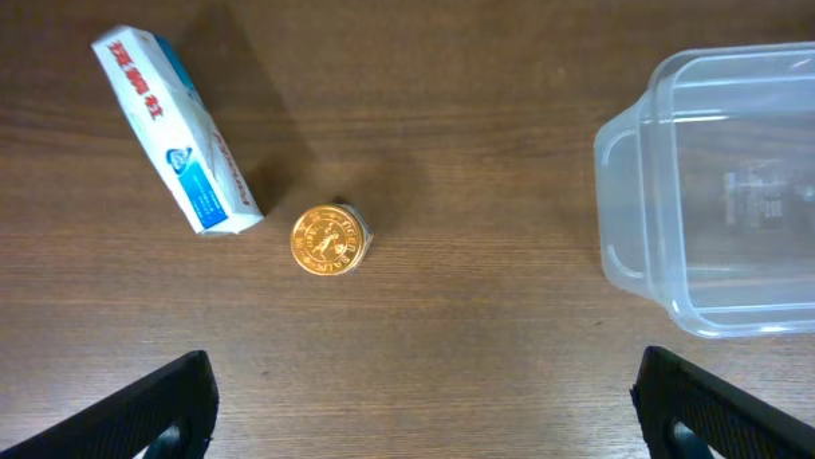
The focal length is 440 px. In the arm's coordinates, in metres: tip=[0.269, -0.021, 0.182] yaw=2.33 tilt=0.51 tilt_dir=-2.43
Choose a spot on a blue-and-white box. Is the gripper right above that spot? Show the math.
Blue-and-white box: pixel (162, 105)
Going straight down, the gripper lands at: (421, 285)
Error right in the picture ≈ -0.145 m
Error up in the picture ≈ 0.102 m
Picture right, in the arm's axes = (cos(yaw), sin(yaw)) = (cos(2.33), sin(2.33)) = (-0.688, 0.725)
Picture up, in the arm's axes = (-sin(yaw), cos(yaw)) = (-0.725, -0.688)
Move = error right * picture right + error up * picture up = -0.145 * (-0.688, 0.725) + 0.102 * (-0.725, -0.688) = (0.026, -0.175) m
New position = tip + move = (0.269, -0.021) + (0.026, -0.175) = (0.295, -0.196) m
Distance to move = sqrt(0.026^2 + (-0.175)^2) = 0.177 m
Lined up (within 0.02 m)? 0.177 >= 0.02, so no
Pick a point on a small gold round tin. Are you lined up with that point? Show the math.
Small gold round tin: pixel (331, 236)
Going straight down, the gripper lands at: (421, 285)
Error right in the picture ≈ -0.050 m
Error up in the picture ≈ 0.031 m
Picture right, in the arm's axes = (cos(yaw), sin(yaw)) = (cos(2.33), sin(2.33)) = (-0.688, 0.725)
Picture up, in the arm's axes = (-sin(yaw), cos(yaw)) = (-0.725, -0.688)
Move = error right * picture right + error up * picture up = -0.050 * (-0.688, 0.725) + 0.031 * (-0.725, -0.688) = (0.012, -0.058) m
New position = tip + move = (0.269, -0.021) + (0.012, -0.058) = (0.281, -0.079) m
Distance to move = sqrt(0.012^2 + (-0.058)^2) = 0.059 m
Lined up (within 0.02 m)? 0.059 >= 0.02, so no
